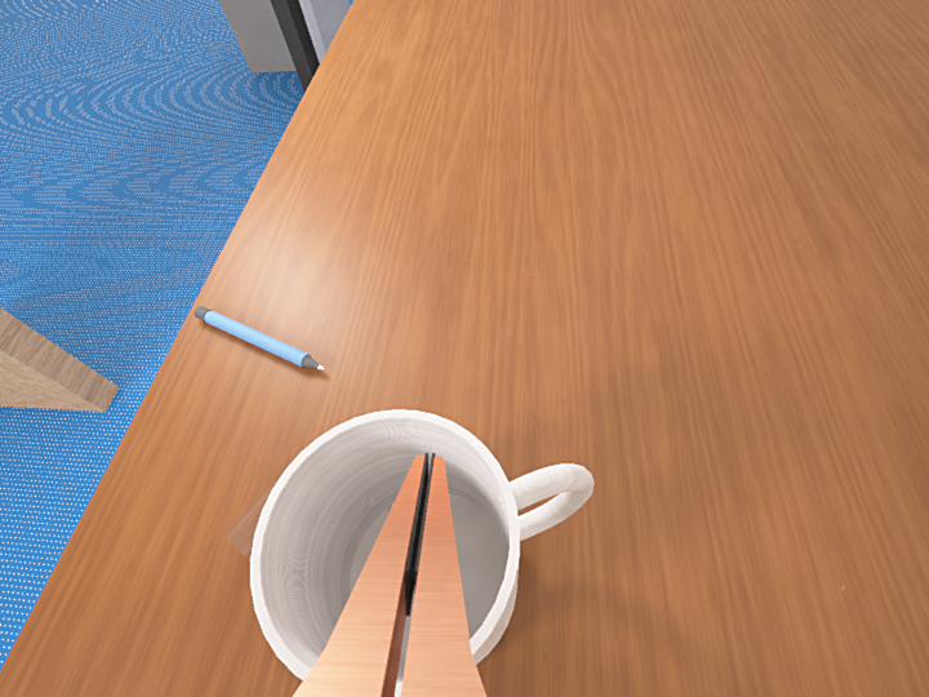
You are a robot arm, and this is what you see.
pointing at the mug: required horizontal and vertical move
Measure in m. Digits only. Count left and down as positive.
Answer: 0.043, 0.061
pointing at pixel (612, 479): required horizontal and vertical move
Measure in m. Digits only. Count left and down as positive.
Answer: -0.087, 0.066
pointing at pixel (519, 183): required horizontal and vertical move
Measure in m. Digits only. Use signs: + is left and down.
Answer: -0.052, -0.089
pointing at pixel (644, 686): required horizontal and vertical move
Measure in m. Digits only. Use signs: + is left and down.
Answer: -0.086, 0.122
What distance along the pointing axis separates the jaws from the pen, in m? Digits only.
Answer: 0.176
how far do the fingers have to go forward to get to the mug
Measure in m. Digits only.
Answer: 0.062
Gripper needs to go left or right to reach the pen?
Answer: left
